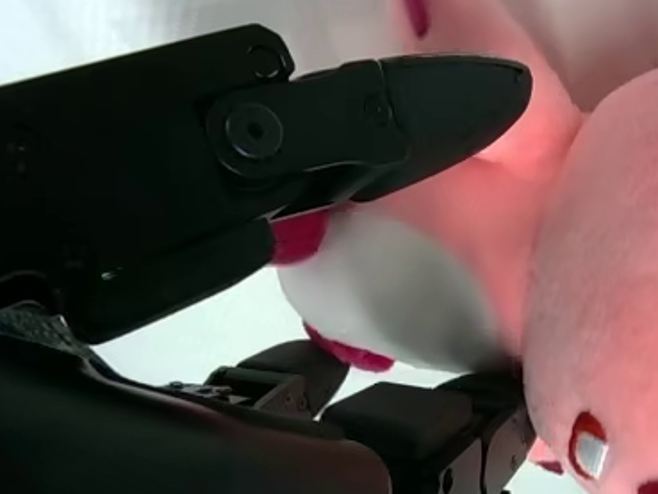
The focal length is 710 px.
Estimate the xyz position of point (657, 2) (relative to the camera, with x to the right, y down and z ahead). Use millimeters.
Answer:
(80, -60, 168)

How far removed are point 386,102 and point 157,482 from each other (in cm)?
5.5

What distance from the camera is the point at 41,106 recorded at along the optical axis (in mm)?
74

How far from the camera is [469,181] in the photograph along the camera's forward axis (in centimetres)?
14.8

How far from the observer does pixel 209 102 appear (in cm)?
8.3

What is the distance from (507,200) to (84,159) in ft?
0.313

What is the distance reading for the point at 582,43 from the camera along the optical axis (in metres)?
0.184

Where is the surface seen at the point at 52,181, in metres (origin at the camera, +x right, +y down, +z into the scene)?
(-0.027, -0.006, 0.073)

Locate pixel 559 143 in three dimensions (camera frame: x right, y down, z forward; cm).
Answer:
(4.9, -2.2, 14.9)

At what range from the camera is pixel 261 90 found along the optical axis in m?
0.085

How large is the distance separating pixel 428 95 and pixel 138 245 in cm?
4.5

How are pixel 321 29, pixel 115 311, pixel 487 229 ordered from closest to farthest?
pixel 115 311 → pixel 487 229 → pixel 321 29

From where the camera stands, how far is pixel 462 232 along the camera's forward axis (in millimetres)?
147

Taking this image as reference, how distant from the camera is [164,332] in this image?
416mm

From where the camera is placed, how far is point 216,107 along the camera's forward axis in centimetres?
8.2

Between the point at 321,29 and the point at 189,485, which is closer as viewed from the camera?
the point at 189,485

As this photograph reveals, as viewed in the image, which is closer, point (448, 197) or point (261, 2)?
point (448, 197)

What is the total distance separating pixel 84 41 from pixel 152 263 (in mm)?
211

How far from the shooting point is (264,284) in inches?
13.13

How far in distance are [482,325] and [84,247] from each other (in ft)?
0.313

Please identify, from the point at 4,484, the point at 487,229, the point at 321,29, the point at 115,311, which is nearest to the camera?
the point at 4,484
